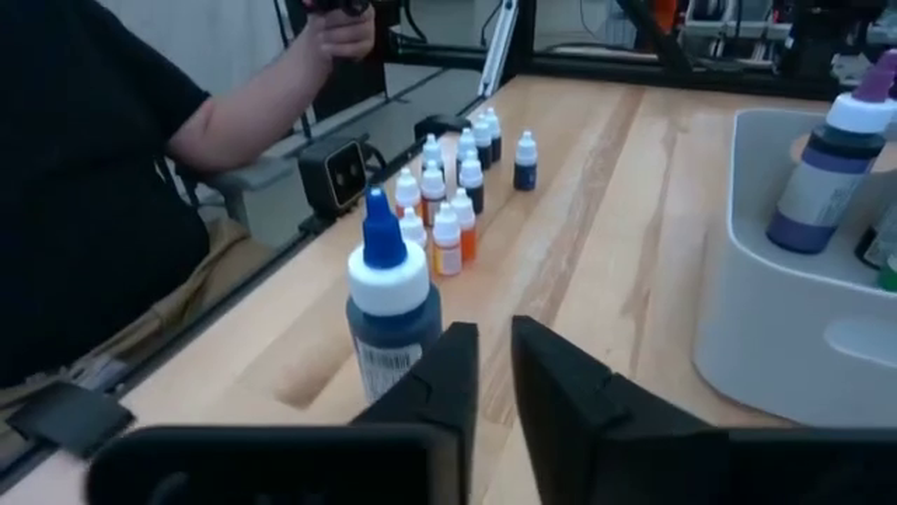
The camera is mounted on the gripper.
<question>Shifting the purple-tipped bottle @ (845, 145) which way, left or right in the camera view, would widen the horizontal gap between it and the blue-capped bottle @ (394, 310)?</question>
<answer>right</answer>
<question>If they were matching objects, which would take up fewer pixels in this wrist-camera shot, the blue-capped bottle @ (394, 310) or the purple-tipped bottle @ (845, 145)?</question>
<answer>the purple-tipped bottle</answer>
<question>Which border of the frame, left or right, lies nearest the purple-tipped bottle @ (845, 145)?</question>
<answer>right</answer>
